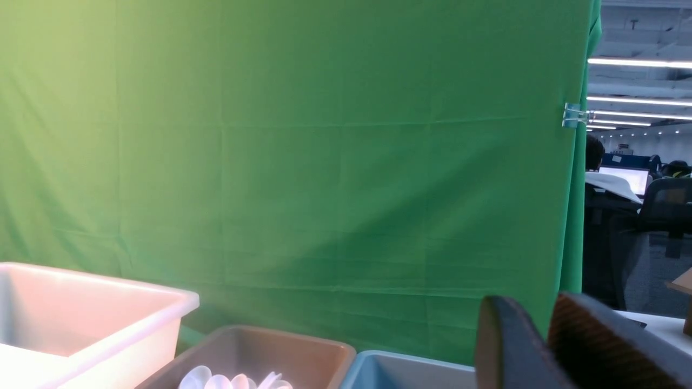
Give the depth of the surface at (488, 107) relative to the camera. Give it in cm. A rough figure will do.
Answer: 65 centimetres
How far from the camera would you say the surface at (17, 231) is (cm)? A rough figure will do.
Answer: 89 centimetres
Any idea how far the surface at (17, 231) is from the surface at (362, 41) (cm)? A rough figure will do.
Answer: 71 centimetres
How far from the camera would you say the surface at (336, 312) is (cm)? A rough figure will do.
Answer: 75 centimetres
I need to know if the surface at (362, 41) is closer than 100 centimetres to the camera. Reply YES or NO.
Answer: YES
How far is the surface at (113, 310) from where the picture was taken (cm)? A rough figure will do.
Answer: 78 centimetres
